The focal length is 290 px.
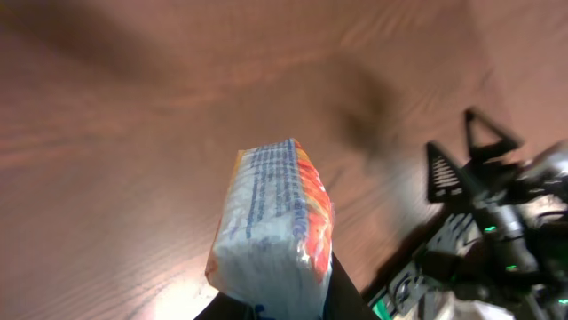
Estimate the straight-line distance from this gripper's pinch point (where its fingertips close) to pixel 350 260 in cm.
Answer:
42.1

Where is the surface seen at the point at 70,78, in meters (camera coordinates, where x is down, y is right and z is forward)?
(-0.091, -0.239, 0.316)

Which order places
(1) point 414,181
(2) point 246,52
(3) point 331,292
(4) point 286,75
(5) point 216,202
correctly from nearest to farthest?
(3) point 331,292 → (5) point 216,202 → (2) point 246,52 → (4) point 286,75 → (1) point 414,181

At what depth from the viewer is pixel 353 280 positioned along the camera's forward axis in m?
0.48

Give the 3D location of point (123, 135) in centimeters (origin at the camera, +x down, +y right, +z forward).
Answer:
(-3.0, -19.0, 33.6)

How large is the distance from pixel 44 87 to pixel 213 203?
0.22 meters

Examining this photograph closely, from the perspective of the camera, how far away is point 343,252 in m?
0.47

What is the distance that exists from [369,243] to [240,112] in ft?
1.03

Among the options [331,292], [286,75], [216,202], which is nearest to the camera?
[331,292]

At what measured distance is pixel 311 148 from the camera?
466 millimetres

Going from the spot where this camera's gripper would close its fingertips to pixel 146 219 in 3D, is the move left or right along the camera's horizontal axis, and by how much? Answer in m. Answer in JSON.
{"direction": "left", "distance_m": 0.163}

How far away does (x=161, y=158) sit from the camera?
0.35 m

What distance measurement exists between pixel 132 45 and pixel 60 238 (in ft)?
0.77

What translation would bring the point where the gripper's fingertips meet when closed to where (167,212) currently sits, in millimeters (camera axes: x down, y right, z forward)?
(29, -144, 255)

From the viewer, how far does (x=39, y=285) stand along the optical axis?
0.28m

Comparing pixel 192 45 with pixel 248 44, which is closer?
pixel 192 45

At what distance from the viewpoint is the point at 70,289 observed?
0.30 meters

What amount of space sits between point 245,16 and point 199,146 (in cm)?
21.4

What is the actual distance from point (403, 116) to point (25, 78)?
1.932 ft

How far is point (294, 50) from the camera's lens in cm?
47.2

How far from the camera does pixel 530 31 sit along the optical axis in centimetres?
80.6

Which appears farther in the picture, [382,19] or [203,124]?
[382,19]

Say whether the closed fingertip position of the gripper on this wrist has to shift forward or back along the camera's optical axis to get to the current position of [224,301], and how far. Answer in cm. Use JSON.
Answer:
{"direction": "back", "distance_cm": 3.5}

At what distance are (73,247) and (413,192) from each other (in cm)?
55.4

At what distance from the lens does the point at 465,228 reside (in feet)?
1.99

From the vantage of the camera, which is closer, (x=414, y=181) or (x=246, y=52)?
(x=246, y=52)

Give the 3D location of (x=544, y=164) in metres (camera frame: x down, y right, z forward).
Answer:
(0.004, 0.271, 0.299)
